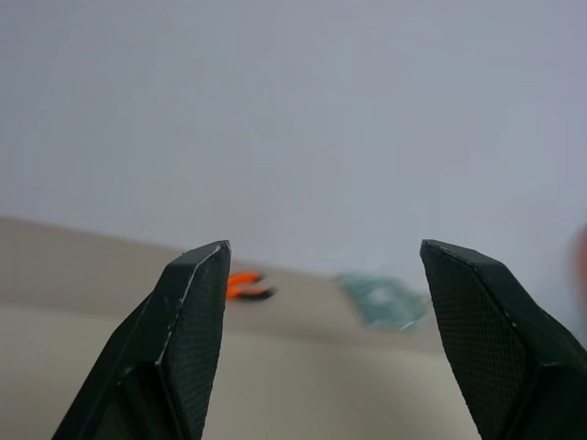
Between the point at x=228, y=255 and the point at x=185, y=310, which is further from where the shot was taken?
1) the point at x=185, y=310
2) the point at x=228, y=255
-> 2
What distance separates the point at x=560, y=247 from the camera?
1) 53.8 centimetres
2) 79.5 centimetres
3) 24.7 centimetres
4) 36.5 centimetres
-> 2
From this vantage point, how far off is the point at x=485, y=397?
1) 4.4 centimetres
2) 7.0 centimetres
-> 2
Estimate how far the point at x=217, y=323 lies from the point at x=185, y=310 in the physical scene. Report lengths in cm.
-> 2.4 centimetres
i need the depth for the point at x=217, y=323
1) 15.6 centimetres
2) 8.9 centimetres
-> 2
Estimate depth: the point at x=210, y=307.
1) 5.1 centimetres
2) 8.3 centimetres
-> 2
